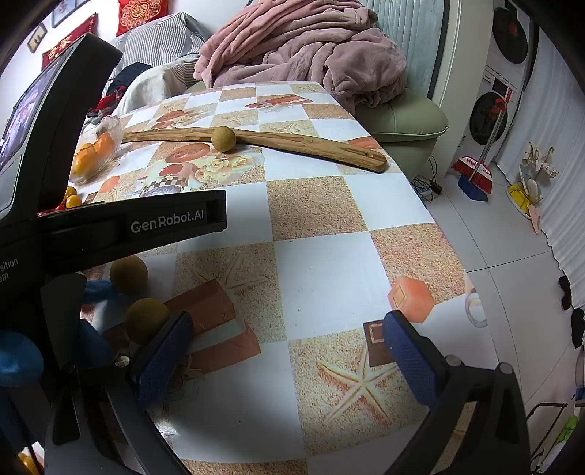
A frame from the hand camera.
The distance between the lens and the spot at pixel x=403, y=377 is 9.0 cm.
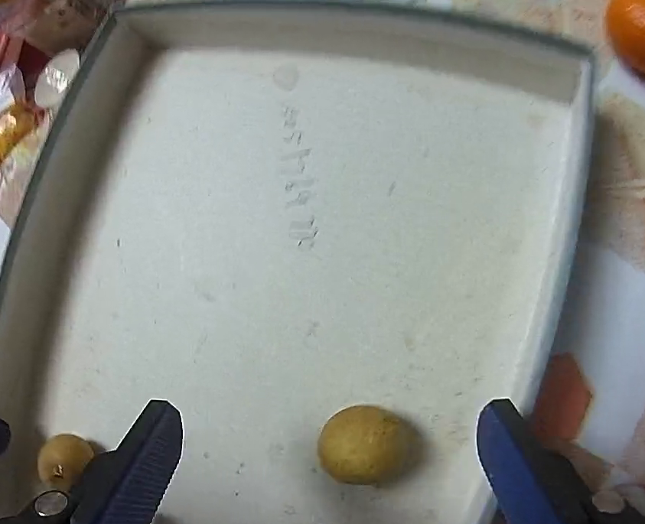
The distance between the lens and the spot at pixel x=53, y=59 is 42.8 cm.
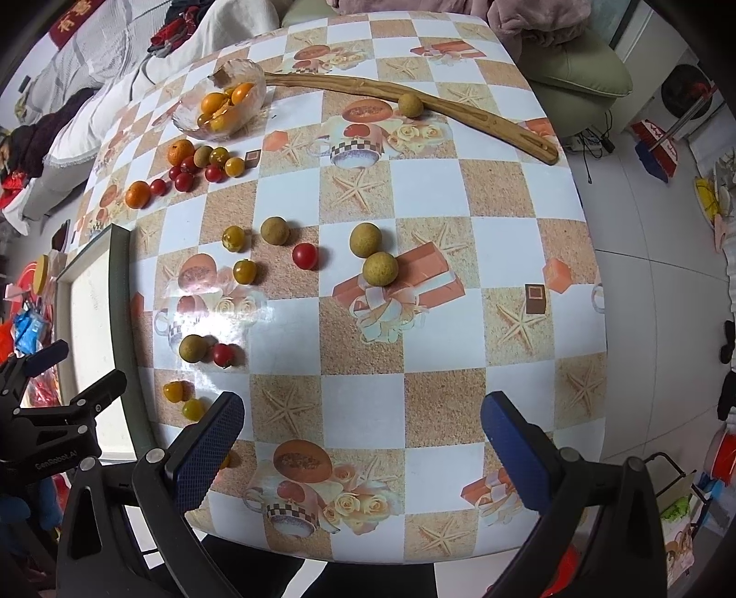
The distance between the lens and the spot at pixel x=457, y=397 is 20.6 cm.
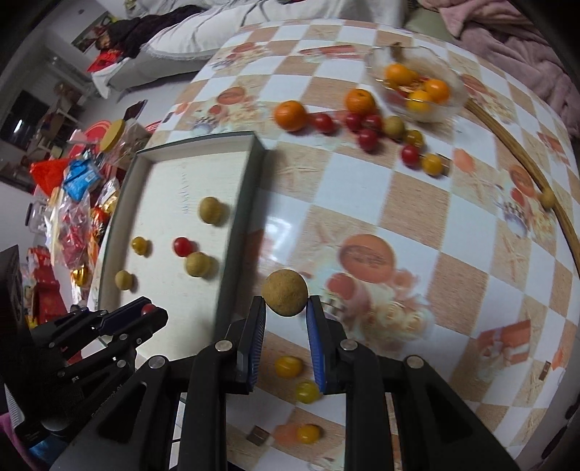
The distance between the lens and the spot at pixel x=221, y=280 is 18.2 cm.
